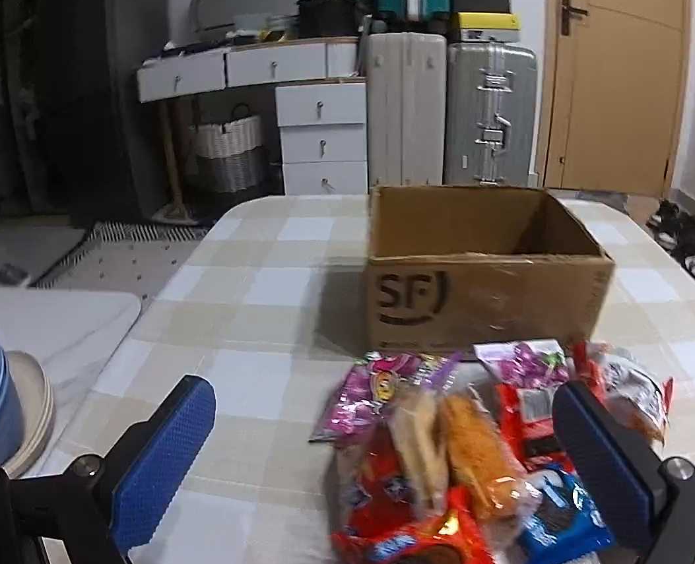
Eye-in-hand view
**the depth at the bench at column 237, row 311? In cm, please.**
39.4 centimetres

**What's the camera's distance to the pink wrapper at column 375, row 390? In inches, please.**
10.2 inches

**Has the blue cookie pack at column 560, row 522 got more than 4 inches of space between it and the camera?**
Yes

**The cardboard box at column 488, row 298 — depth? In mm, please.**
279 millimetres

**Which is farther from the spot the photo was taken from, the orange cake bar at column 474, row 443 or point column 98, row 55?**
Point column 98, row 55

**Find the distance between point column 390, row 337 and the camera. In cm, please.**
30.5 centimetres

